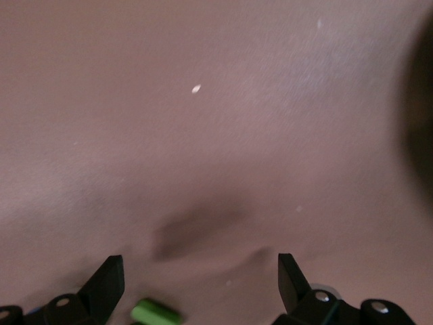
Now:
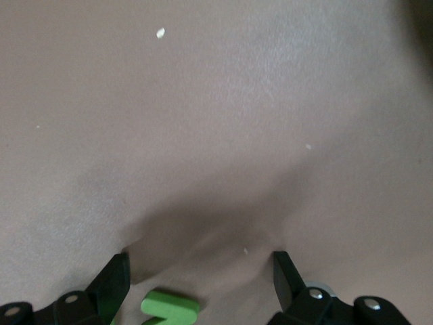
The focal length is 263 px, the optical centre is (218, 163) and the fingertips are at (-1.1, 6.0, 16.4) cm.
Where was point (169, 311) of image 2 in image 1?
[154, 320]
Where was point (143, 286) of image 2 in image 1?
[134, 294]
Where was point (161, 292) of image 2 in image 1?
[150, 302]
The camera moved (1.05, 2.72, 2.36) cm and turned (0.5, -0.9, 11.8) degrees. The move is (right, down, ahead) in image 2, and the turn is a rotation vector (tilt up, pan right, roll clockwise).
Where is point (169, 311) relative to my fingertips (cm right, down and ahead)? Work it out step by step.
Same point in image 1: (154, 320)
Lens distortion: small
Corrected for the turn = (154, 320) rotated by (-0.5, 0.9, -11.8) degrees = (192, 332)
Shift in x = 192 − 169 = 23 px
Pixels from centre = 192 − 218 = -26 px
Depth = (focal length × move right − pixels from centre × move ahead) / shift = (263 × 1.05 − (-26) × 2.36) / 23 = (276.15 − (-61.36)) / 23 = 337.51 / 23 = 14.7 cm
Right of the camera = (x − centre x) × depth / focal length = (169 − 218) × 14.7 / 263 = -2.7 cm
Down from the camera = (y − centre y) × depth / focal length = (311 − 163) × 14.7 / 263 = 8.3 cm
Offset = (right, down, depth) − fingertips = (-2.7, 8.3, 14.7) − (-1.1, 6.0, 16.4) = (-1.6, 2.3, -1.7) cm
Between the fingers? no
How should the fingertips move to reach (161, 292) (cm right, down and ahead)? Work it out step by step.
Same point in image 1: (150, 302)
Lens distortion: small
Corrected for the turn = (150, 302) rotated by (-0.5, 0.9, -11.8) degrees = (184, 315)
Shift in x = 184 − 161 = 23 px
Pixels from centre = 184 − 218 = -34 px
Depth = (focal length × move right − pixels from centre × move ahead) / shift = (263 × 1.05 − (-34) × 2.36) / 23 = (276.15 − (-80.24)) / 23 = 356.39 / 23 = 15.5 cm
Right of the camera = (x − centre x) × depth / focal length = (161 − 218) × 15.5 / 263 = -3.4 cm
Down from the camera = (y − centre y) × depth / focal length = (292 − 163) × 15.5 / 263 = 7.6 cm
Offset = (right, down, depth) − fingertips = (-3.4, 7.6, 15.5) − (-1.1, 6.0, 16.4) = (-2.3, 1.6, -0.9) cm
Between the fingers? maybe
